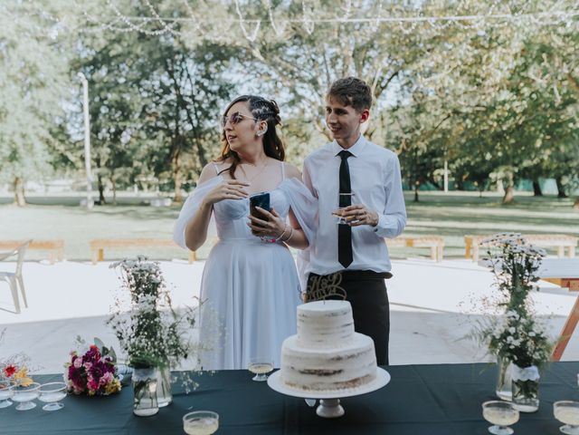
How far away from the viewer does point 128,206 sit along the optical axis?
35156mm

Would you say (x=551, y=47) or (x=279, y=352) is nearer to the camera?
(x=279, y=352)

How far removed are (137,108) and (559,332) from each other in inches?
1079

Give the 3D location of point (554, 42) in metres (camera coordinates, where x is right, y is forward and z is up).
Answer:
(6.00, 14.10, 3.97)

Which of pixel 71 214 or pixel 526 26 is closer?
pixel 526 26

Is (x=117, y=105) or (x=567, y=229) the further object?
(x=117, y=105)

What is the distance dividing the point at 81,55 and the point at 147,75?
387 cm

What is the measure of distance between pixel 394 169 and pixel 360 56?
61.1ft

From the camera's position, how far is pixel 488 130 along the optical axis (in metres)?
18.8

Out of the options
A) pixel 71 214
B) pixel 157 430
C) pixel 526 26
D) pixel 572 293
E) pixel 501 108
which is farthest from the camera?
pixel 71 214

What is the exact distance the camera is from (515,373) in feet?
6.75

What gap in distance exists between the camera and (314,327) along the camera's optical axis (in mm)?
1867

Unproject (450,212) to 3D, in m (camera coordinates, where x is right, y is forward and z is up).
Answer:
(7.60, 29.44, 0.24)

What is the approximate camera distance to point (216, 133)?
31.0m

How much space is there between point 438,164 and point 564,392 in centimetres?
3689

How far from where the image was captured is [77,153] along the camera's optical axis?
32.3m

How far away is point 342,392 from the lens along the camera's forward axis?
1838 mm

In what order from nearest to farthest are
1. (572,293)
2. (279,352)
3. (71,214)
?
(279,352) → (572,293) → (71,214)

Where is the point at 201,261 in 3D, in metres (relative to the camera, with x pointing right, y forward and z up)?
(-1.88, 13.28, -0.94)

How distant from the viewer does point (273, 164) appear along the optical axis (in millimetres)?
3186

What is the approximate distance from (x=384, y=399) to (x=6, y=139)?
27.5m

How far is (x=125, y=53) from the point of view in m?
30.0

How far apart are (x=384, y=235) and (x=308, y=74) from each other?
20283mm
